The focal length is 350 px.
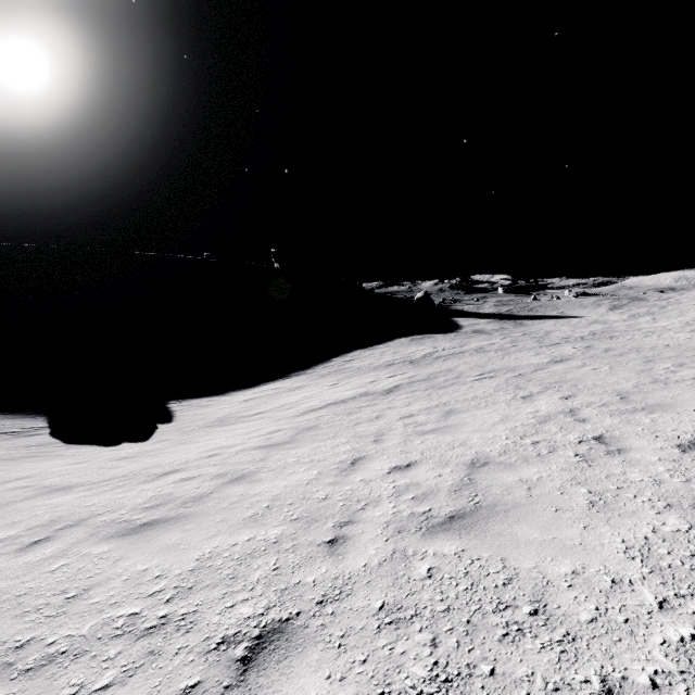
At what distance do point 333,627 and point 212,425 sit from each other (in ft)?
41.3

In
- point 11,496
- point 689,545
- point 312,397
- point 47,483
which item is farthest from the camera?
point 312,397

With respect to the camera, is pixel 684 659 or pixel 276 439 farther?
pixel 276 439

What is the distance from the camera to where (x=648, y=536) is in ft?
10.4

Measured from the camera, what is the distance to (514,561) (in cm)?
309

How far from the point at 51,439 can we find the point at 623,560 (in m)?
16.9

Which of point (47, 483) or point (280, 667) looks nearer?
point (280, 667)

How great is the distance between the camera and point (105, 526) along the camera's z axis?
4941mm

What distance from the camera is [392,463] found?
619 cm

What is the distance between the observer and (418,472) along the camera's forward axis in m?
5.51

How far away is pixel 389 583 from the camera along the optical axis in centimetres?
304

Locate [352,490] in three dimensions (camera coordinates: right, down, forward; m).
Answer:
(0.07, 2.15, 5.22)

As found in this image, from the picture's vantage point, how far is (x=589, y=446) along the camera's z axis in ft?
18.2

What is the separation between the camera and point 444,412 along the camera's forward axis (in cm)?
970

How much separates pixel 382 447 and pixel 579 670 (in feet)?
17.3

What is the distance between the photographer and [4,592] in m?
3.57

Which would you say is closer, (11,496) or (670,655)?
(670,655)

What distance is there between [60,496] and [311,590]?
646cm

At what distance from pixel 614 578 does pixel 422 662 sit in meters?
1.71

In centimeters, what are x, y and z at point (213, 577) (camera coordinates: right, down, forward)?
(-133, 228, 345)

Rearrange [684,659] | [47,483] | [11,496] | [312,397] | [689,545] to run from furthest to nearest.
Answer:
[312,397]
[47,483]
[11,496]
[689,545]
[684,659]

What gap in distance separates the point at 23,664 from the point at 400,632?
279cm

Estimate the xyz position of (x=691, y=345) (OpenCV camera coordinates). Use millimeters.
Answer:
(13947, -66, 14102)
